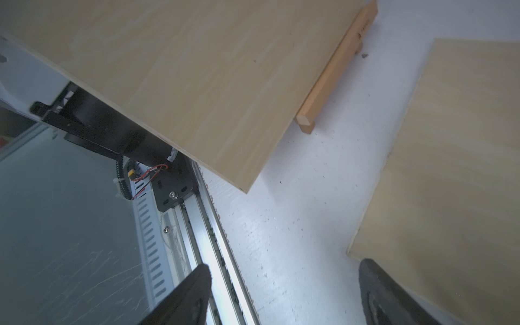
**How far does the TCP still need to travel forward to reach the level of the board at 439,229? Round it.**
0.09 m

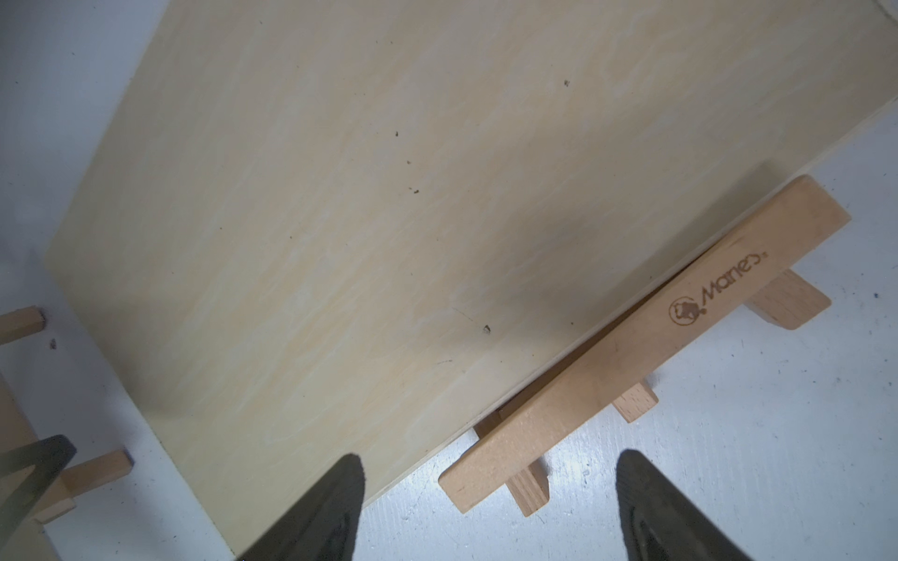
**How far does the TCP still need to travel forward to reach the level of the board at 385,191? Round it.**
0.11 m

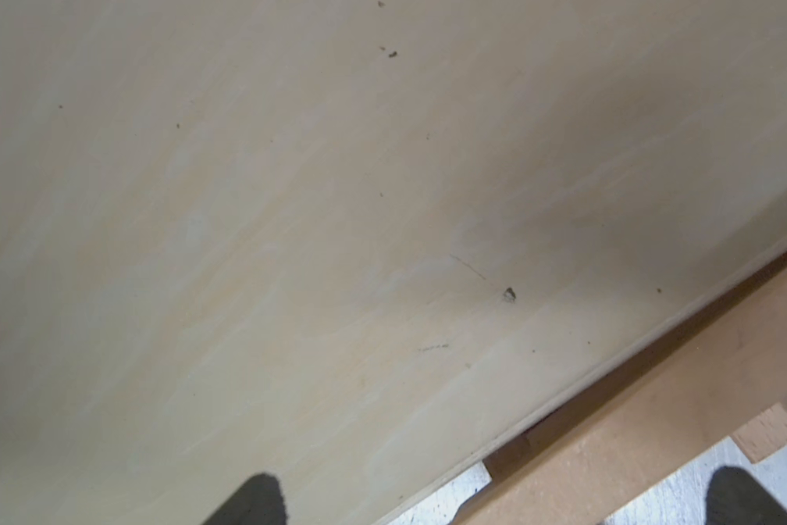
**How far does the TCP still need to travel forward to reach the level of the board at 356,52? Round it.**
0.11 m

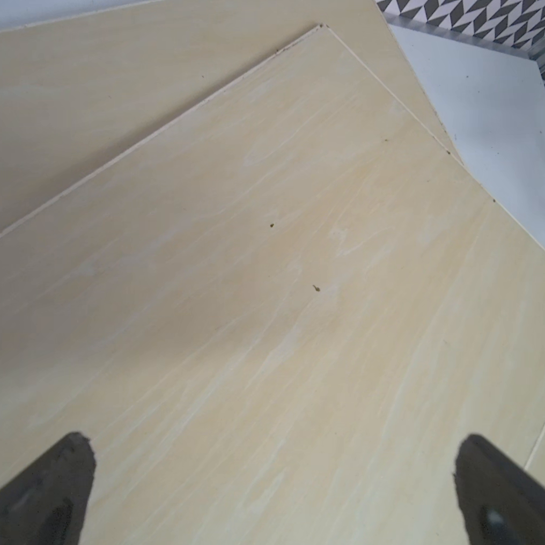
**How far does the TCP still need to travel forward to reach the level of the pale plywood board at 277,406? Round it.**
0.10 m

